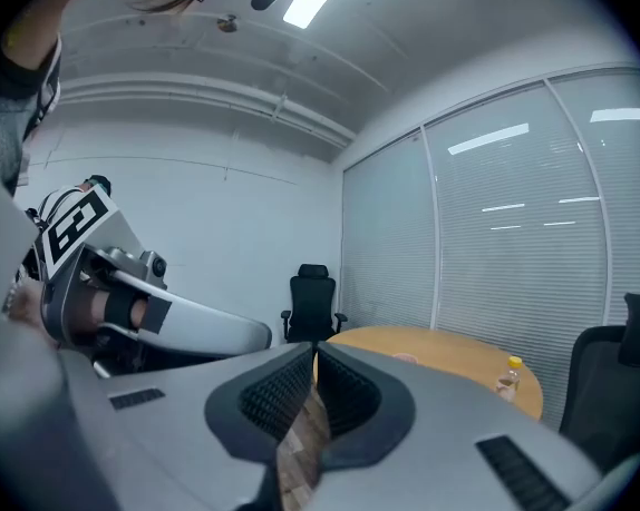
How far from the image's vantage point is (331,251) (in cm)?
206.3

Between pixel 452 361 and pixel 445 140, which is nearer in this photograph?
pixel 452 361

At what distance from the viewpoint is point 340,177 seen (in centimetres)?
203.2

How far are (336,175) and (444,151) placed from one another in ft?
4.407

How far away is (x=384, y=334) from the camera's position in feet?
3.049

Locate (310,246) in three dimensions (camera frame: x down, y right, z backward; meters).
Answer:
(-0.106, -0.113, -2.007)

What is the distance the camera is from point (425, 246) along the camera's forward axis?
1150 millimetres

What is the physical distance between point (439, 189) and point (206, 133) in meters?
2.339

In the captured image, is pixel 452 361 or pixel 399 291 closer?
pixel 452 361

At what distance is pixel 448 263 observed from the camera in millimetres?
1002

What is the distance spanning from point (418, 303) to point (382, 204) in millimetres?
919

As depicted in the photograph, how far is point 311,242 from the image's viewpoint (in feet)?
6.608

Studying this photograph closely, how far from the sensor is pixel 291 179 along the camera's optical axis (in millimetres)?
1925

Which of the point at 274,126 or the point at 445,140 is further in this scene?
the point at 274,126

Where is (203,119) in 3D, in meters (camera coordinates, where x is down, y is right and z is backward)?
(-1.579, -1.320, -1.394)

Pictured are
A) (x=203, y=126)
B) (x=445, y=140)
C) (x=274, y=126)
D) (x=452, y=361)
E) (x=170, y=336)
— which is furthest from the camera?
(x=274, y=126)

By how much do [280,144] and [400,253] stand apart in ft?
6.157

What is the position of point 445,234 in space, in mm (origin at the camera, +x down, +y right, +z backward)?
(-151, 876, -1031)

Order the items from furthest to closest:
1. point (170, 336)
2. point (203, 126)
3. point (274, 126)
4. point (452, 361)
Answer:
point (274, 126), point (203, 126), point (452, 361), point (170, 336)

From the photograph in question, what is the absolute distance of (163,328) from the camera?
6.2 cm

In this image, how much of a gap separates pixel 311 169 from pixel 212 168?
119.1 cm

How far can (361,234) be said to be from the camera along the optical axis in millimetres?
1708

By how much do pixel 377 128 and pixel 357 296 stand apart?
1.827 meters
